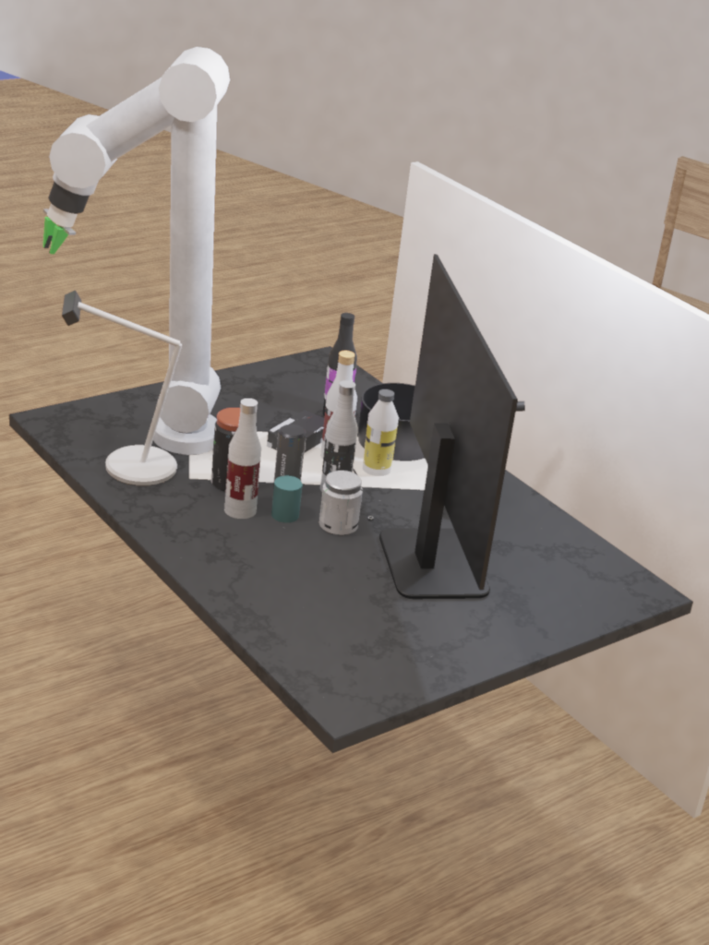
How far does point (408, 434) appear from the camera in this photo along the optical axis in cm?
308.9

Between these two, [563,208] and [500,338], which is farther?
[563,208]

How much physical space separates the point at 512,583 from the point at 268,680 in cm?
53.8

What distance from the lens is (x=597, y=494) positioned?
3.20 metres

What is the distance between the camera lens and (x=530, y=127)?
220.22 inches

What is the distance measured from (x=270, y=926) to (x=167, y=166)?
4.12m

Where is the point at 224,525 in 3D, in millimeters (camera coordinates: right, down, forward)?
(-241, 98, 2840)

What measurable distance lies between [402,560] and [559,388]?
2.149ft

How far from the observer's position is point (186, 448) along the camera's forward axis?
9.969 feet

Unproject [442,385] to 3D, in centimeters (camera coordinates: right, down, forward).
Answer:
(15.7, -15.5, 272.5)

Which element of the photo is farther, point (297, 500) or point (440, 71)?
point (440, 71)

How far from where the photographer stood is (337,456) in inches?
115.22

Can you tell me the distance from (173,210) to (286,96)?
3.54 metres

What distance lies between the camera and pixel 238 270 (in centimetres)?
543.3

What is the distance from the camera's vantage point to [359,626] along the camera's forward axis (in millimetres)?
2609

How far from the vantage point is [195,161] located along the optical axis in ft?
9.12

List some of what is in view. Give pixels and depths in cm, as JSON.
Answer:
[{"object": "monitor", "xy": [454, 452], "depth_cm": 264.3}, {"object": "jar", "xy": [341, 503], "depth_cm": 281.0}]

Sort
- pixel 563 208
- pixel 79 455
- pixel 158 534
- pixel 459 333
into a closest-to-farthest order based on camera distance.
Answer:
1. pixel 459 333
2. pixel 158 534
3. pixel 79 455
4. pixel 563 208
